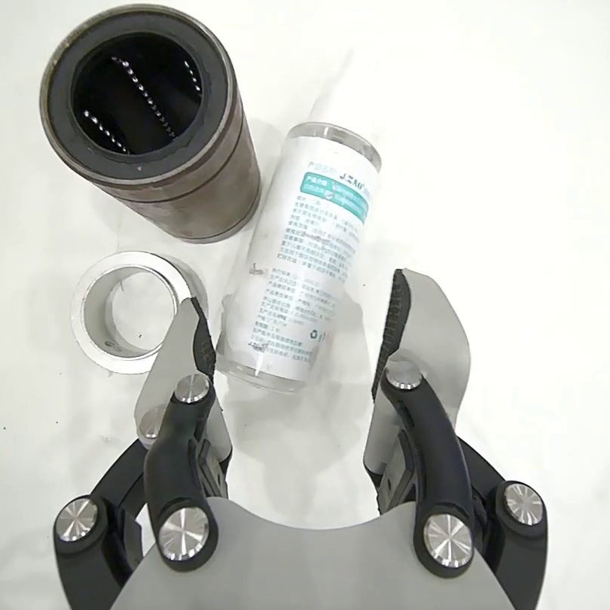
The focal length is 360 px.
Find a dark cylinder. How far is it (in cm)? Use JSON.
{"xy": [141, 106], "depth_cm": 11.8}
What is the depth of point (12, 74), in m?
0.161
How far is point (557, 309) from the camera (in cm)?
16.8
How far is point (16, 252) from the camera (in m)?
0.155
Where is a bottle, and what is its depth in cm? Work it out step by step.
Pixel: (281, 308)
Edge pixels: (264, 205), (359, 240)
Size in pixels = √((359 − 264)² + (240 − 205)²) = 101 px
Physical size ≈ 3.5 cm
Depth = focal length × physical size ÷ size in pixels = 360 × 3.5 ÷ 101 = 12.5 cm
